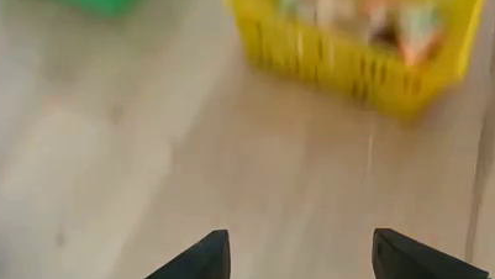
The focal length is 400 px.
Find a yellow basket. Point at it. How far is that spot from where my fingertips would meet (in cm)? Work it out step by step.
Where the fingertips would meet: at (299, 253), depth: about 11.0 cm
Yellow basket: at (312, 54), depth: about 25.5 cm
Ahead = object depth - fingertip depth = 25.5 - 11.0 = 14.5 cm
Right of the fingertips: about 2.2 cm
Down from the fingertips: about -10.1 cm
Straight-line distance = sqrt(ahead^2 + right^2 + down^2) = sqrt(14.5^2 + 2.2^2 + (-10.1)^2) = 17.8 cm
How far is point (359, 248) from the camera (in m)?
0.23
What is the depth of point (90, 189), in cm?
24.3
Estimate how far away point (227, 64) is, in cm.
29.1
